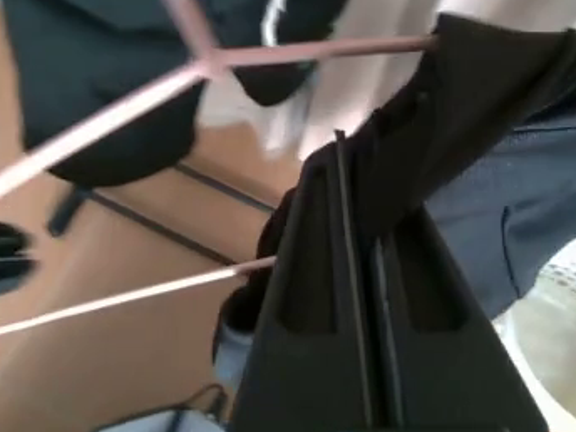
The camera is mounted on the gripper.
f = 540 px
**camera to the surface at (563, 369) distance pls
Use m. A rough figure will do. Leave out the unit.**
1.17

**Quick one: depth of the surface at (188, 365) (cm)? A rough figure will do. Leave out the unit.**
114

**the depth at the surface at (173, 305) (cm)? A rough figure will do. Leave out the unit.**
118

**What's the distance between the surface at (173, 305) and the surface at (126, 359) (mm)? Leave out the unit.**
140

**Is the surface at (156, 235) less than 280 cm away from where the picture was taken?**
yes

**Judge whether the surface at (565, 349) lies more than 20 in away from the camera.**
yes

